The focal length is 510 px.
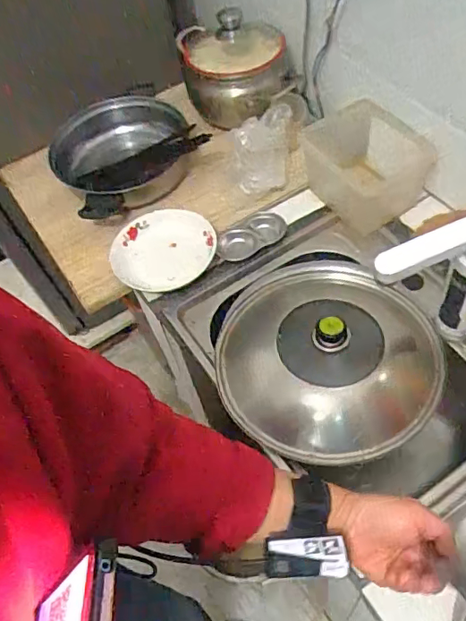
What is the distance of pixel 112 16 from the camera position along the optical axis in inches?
41.68

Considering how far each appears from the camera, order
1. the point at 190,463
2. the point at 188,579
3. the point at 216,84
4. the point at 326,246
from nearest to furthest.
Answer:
the point at 190,463, the point at 326,246, the point at 216,84, the point at 188,579

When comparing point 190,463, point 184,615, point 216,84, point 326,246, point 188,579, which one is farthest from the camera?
point 188,579

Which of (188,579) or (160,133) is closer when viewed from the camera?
(160,133)

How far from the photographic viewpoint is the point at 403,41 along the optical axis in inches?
46.04

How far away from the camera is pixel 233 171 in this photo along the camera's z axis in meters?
1.02

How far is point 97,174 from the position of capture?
1094 mm

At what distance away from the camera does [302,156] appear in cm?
98.8

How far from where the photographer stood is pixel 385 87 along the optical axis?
128.6 centimetres

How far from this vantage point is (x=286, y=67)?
1.00m

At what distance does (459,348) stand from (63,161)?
2.781 ft

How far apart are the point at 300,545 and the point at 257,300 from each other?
0.50 metres

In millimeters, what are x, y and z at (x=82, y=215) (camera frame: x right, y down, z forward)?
(-270, -169, 985)

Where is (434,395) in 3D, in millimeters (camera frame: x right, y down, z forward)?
(286, 119, 688)

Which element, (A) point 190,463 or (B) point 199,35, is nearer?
(A) point 190,463

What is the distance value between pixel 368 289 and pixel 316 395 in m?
0.22

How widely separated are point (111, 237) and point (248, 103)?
361 millimetres

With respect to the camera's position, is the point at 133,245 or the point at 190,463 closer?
the point at 190,463

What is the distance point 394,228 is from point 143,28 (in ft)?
1.98

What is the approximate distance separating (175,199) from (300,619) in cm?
103.9

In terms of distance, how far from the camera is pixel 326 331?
0.72m

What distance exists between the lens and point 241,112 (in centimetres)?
104.6

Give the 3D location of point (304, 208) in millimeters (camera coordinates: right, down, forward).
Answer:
(136, -187, 966)
